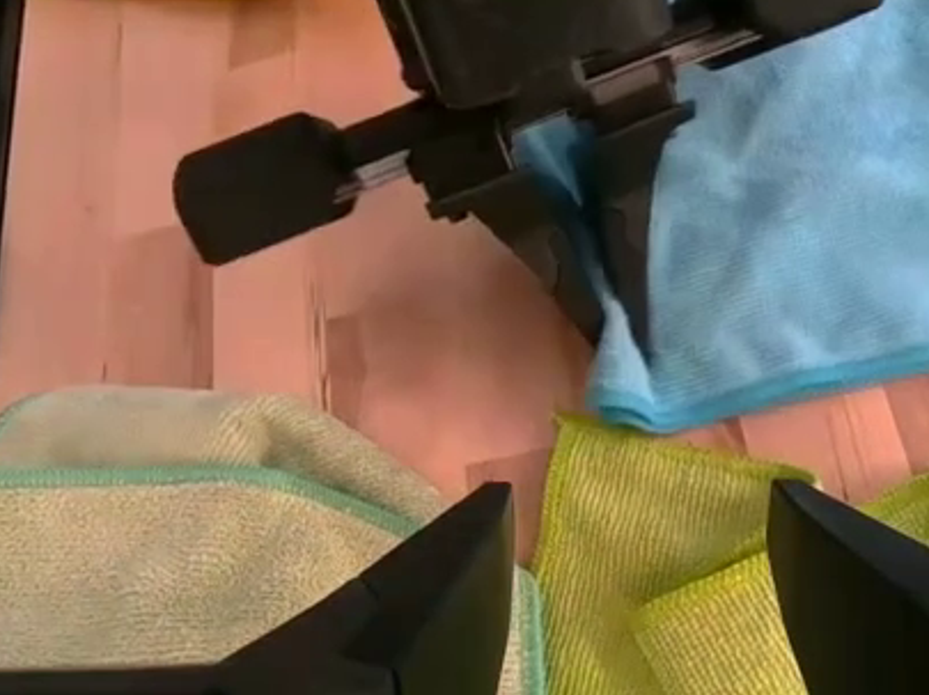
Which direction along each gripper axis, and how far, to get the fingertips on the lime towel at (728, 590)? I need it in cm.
3 right / 6 down / 7 forward

